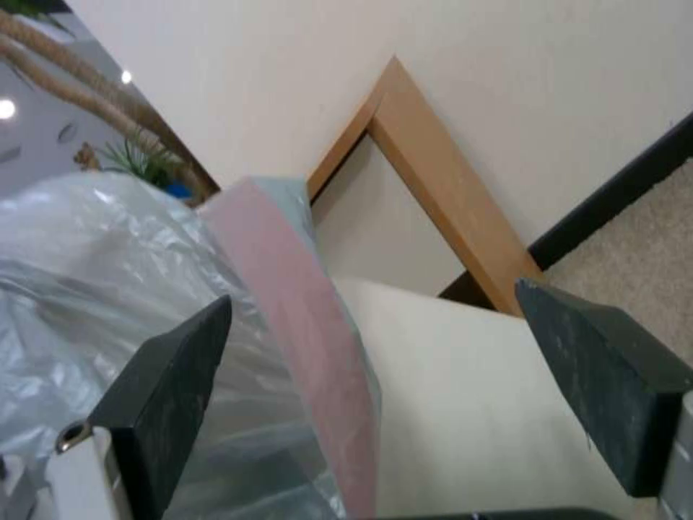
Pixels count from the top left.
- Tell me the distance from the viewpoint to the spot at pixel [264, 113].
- It's 71.6 centimetres away.
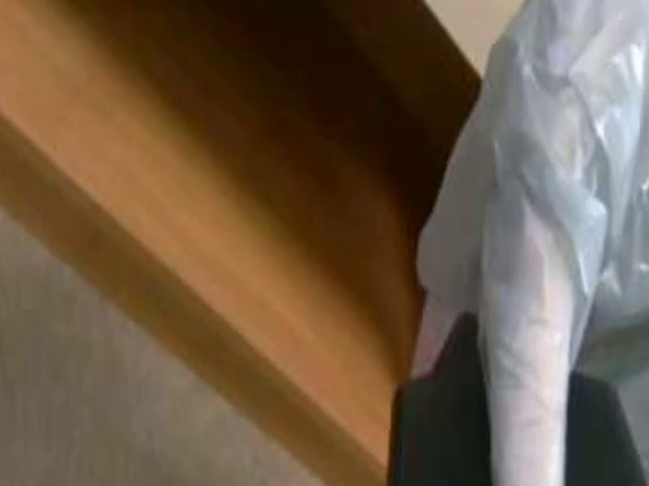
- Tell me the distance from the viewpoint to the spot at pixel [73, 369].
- It's 46.0 centimetres away.
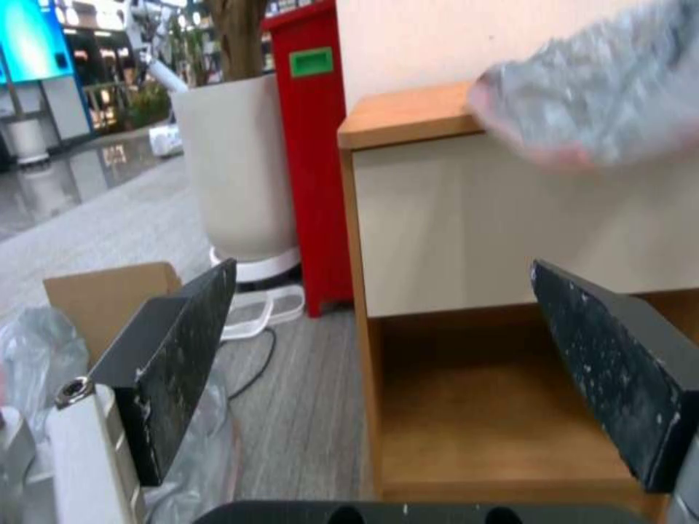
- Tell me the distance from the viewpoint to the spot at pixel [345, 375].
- It's 79.3 centimetres away.
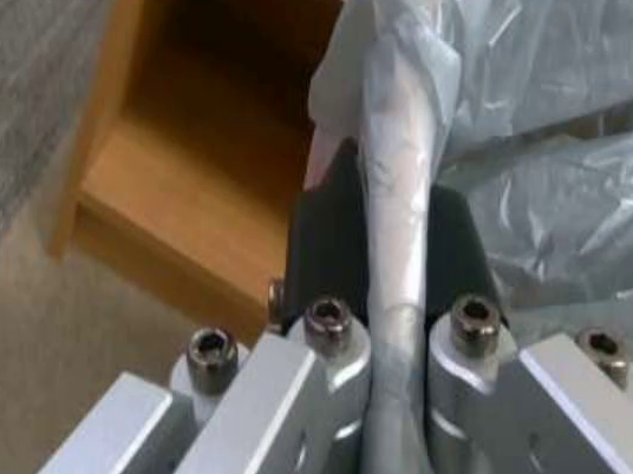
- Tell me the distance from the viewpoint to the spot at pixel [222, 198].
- It's 49.5 centimetres away.
